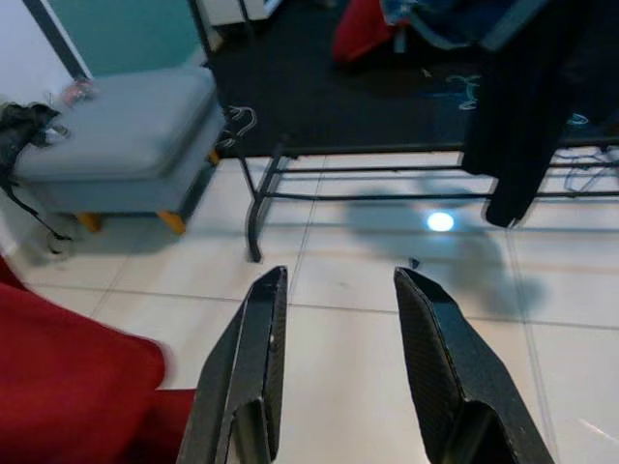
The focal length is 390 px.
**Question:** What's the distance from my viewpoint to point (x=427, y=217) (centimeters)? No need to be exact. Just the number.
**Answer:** 109

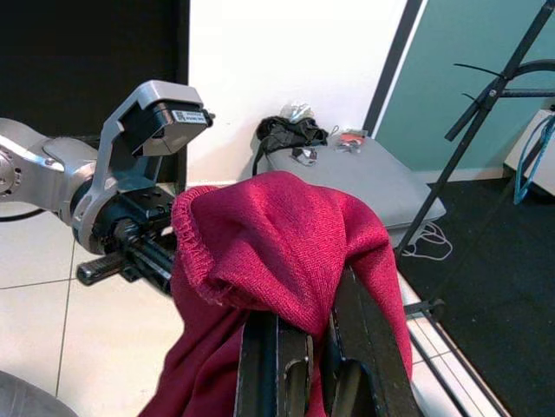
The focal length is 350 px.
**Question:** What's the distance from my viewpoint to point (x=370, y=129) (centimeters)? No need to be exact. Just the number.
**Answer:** 147

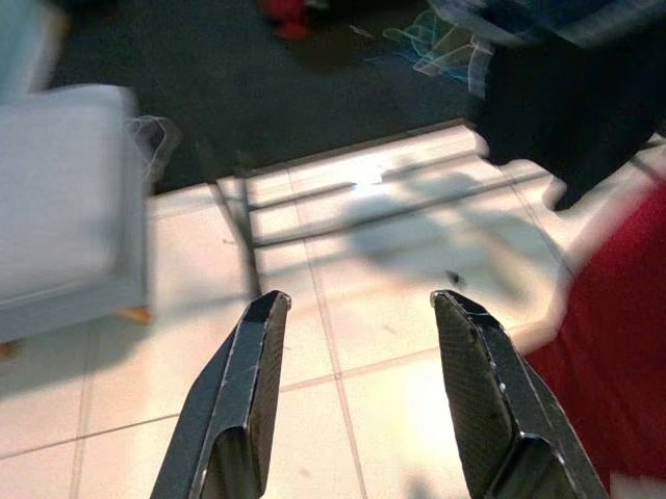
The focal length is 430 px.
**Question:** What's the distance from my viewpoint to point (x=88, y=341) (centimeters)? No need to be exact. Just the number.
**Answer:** 96

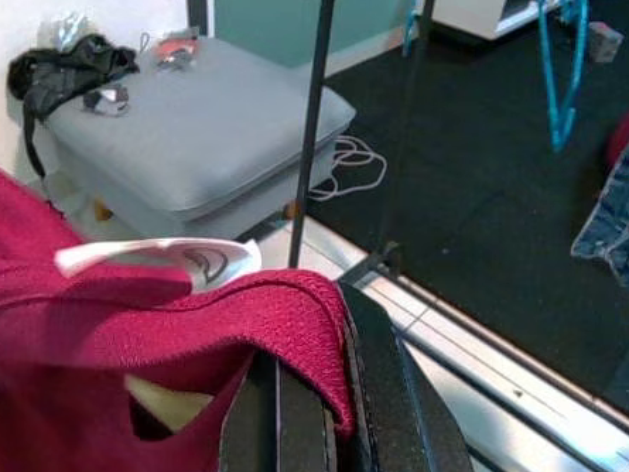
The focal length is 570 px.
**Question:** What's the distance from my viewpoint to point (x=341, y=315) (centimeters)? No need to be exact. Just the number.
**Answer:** 9

